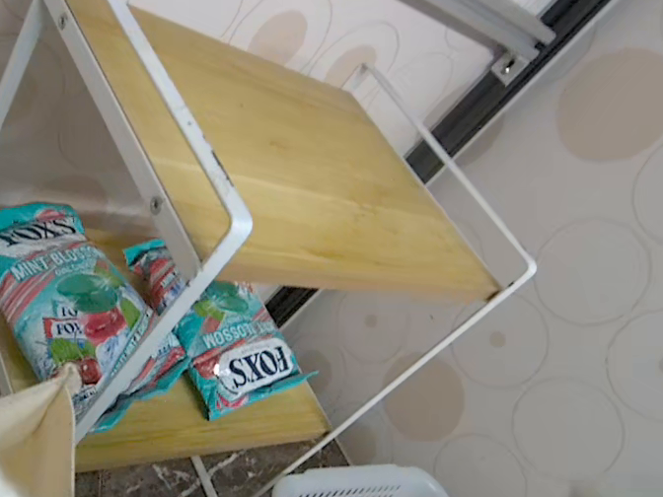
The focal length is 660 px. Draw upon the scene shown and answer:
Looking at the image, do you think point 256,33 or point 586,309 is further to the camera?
point 586,309

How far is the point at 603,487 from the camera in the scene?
0.310ft

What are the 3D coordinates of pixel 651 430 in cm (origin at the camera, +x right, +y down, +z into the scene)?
(29.5, 17.4, 76.4)

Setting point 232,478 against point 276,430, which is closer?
point 276,430

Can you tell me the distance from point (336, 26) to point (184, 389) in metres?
0.35

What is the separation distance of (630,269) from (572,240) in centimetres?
6.0

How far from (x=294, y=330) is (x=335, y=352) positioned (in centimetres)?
7.5

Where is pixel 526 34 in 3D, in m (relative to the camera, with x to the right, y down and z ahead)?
(0.178, -0.198, 0.804)

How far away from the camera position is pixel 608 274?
799 millimetres

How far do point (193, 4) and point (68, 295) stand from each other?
252mm

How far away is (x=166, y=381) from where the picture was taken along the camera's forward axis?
449mm

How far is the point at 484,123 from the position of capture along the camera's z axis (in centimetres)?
86.8

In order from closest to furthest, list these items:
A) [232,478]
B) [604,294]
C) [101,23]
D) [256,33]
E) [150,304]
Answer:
[101,23] < [150,304] < [256,33] < [232,478] < [604,294]

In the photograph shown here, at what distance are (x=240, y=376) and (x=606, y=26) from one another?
54.4 cm

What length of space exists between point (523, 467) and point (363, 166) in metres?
0.48

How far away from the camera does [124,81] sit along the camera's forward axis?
326 mm

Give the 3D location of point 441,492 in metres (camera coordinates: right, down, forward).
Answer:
(0.108, 0.244, 0.747)

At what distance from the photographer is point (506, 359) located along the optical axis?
84.3 centimetres

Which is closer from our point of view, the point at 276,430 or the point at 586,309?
the point at 276,430

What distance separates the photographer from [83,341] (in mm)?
386

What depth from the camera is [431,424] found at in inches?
34.79

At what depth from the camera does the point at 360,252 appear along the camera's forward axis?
39.3 centimetres

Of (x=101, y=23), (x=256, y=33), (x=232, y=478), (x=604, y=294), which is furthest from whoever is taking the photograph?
(x=604, y=294)
